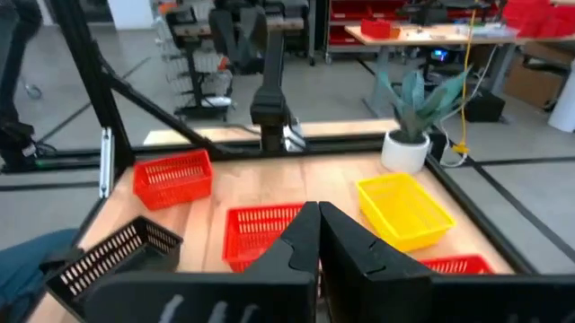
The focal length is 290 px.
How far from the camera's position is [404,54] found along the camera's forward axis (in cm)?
395.8

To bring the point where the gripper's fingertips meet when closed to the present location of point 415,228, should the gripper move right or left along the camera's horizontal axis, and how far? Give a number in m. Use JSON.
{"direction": "right", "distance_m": 0.221}

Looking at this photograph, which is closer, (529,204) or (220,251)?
(220,251)

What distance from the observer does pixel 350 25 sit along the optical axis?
4.100 meters

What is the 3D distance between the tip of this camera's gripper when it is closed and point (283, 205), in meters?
0.397

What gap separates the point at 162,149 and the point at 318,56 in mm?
4168

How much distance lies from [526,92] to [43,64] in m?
6.482

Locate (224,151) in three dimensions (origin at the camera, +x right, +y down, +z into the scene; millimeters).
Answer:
(-155, -29, 702)

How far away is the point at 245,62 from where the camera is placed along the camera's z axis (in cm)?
34.4

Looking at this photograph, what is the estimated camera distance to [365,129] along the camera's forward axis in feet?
2.682

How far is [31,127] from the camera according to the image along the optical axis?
2.170 feet

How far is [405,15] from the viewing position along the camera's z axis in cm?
302.4

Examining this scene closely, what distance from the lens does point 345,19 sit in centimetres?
409.2

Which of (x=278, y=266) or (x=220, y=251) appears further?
(x=220, y=251)

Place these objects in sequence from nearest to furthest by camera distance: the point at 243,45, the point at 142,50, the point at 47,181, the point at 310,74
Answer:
the point at 243,45, the point at 47,181, the point at 310,74, the point at 142,50

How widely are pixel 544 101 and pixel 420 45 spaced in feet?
5.912

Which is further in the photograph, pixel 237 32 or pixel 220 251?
pixel 220 251

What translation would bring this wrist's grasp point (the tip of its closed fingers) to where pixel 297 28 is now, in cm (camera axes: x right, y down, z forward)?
(0.2, -20.0, 27.9)

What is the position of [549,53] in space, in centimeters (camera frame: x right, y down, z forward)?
(262.5, -110.8, 289.7)

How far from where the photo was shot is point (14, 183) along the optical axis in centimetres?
198.6

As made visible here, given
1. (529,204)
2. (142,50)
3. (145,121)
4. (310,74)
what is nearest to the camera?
(529,204)

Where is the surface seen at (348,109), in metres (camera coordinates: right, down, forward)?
(0.616, -0.552, 3.001)

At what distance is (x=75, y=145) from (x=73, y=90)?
1.548 m

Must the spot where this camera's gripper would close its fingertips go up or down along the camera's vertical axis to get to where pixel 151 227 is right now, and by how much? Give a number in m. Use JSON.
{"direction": "down", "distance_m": 0.088}

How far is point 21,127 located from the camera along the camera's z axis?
2.074 feet

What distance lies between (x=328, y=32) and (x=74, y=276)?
4.387m

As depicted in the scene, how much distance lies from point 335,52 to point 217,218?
14.871 feet
